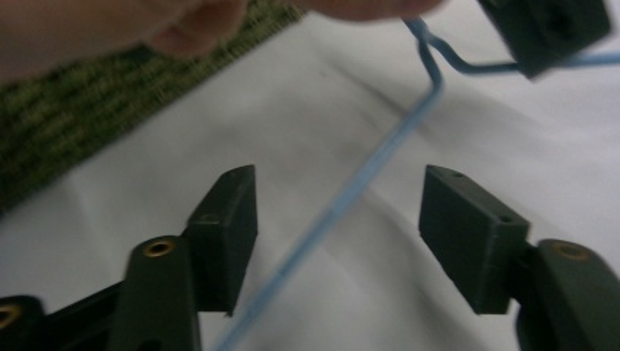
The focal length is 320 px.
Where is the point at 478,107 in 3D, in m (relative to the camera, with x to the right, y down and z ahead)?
(0.077, -0.031, 0.144)

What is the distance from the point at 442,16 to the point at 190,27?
0.146m

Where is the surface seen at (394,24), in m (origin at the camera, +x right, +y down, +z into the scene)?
(0.049, -0.087, 0.183)

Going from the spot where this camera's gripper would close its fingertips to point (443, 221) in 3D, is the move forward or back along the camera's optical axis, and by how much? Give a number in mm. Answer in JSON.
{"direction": "back", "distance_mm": 26}

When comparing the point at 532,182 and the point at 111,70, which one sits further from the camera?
the point at 111,70

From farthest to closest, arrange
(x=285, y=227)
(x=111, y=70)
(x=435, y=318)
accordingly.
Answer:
(x=111, y=70), (x=285, y=227), (x=435, y=318)

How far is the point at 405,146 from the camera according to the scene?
142 mm

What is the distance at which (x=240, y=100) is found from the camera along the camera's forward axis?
179mm

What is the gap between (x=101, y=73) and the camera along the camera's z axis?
0.527ft

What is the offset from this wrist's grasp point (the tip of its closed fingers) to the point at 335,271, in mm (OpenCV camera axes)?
(1, 31, 10)

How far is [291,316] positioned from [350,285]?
25 mm

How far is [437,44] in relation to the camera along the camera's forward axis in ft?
0.527

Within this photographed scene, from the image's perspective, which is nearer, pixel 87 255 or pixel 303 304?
pixel 303 304

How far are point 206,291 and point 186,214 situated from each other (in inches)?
3.44

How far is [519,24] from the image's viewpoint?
0.094 metres

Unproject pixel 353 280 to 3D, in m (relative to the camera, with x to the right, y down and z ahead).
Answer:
(0.016, 0.040, 0.120)

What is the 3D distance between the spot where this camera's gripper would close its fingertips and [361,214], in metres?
0.025

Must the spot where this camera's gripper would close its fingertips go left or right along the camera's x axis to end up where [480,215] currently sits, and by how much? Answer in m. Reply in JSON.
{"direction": "right", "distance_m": 0.030}

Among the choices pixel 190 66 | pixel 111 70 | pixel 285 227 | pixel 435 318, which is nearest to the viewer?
pixel 435 318

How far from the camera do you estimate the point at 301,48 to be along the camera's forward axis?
0.620ft

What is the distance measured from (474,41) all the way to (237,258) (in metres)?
0.161

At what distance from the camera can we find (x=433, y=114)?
147mm

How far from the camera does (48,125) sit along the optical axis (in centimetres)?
16.1

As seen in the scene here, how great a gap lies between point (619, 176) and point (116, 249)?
0.211 metres

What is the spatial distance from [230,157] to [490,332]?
130mm

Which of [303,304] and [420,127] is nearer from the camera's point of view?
[303,304]

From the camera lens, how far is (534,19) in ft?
0.300
